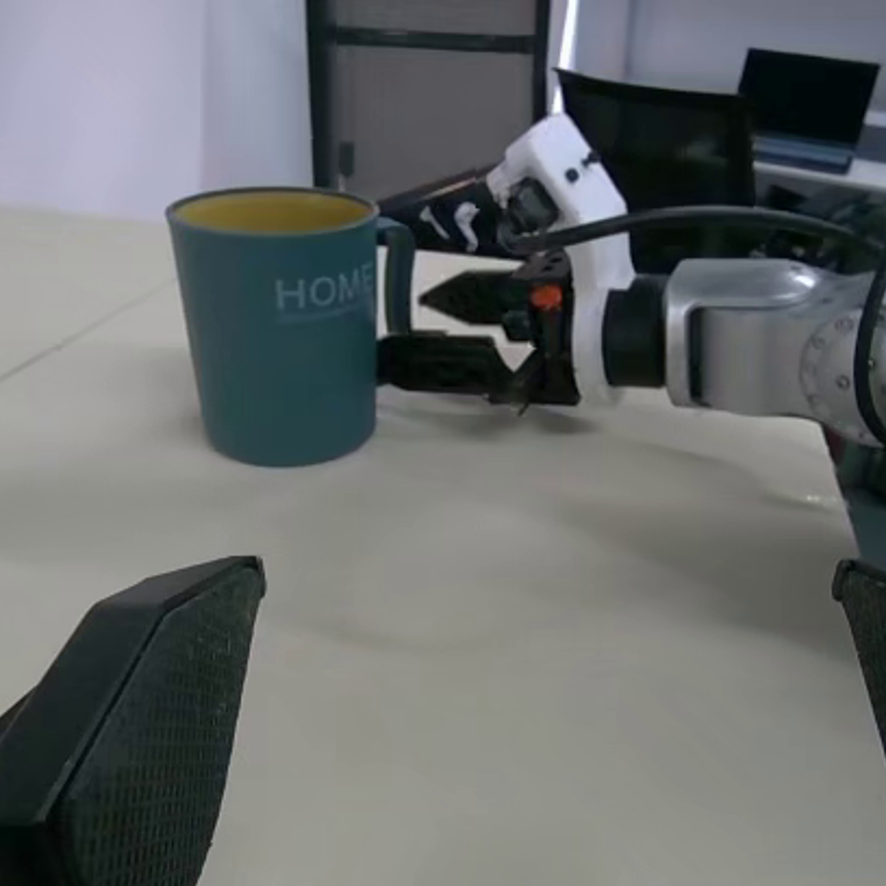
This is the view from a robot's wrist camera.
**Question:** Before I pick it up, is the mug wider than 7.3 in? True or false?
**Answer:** false

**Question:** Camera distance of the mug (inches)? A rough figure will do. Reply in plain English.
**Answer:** Around 13 in.

